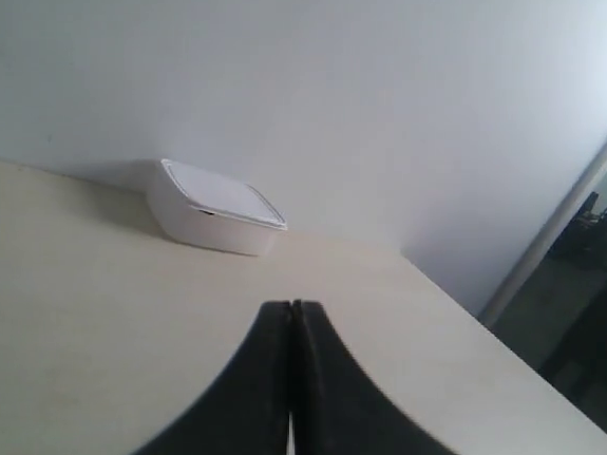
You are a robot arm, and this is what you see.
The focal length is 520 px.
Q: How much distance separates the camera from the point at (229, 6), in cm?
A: Roughly 65.0 cm.
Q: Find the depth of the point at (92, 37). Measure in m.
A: Roughly 0.594 m.
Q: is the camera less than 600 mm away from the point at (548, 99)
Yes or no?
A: No.
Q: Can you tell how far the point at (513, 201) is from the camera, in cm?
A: Roughly 127.4 cm.
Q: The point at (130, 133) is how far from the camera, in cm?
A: Roughly 68.7 cm.
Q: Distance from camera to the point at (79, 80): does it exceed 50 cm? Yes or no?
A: Yes.
